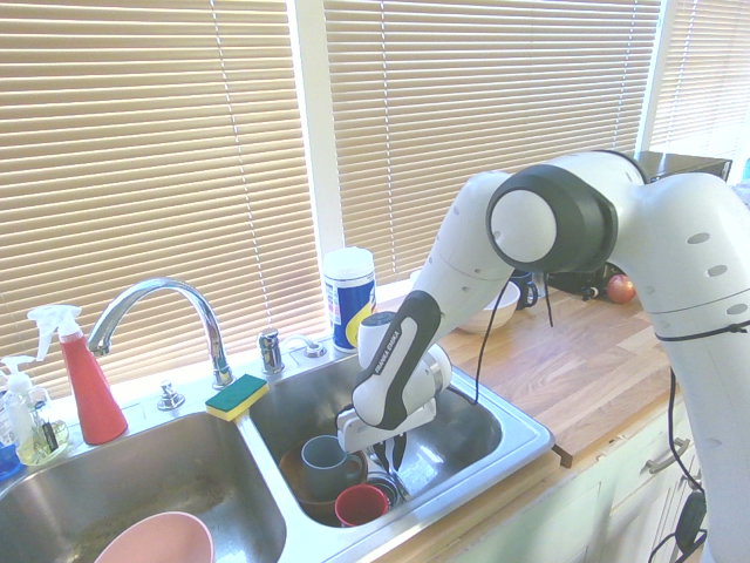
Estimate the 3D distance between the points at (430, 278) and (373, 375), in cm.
17.7
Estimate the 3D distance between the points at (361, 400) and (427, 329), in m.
0.175
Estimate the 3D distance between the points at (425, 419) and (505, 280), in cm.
41.9
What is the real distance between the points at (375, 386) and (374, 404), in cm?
2.7
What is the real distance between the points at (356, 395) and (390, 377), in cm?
8.1
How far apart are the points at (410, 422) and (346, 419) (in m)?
0.138
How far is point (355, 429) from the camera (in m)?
0.844
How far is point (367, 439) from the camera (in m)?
0.862
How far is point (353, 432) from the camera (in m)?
0.843
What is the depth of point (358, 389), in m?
0.706
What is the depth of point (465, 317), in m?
0.616
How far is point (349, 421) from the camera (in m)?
0.833
